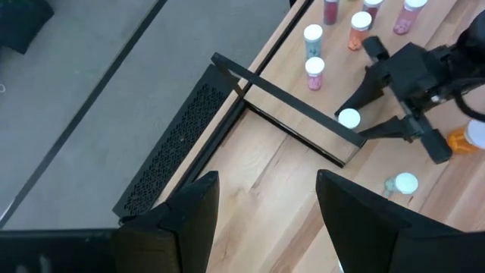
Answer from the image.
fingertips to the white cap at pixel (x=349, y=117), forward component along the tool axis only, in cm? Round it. 21
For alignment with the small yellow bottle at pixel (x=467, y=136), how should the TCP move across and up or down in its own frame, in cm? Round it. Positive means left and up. (-28, -5)
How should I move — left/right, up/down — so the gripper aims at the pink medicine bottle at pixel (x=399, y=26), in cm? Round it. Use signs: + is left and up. (-23, +9)
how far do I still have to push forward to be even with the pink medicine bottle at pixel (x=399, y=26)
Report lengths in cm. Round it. 32
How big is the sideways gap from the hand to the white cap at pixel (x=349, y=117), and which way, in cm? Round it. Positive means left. -12
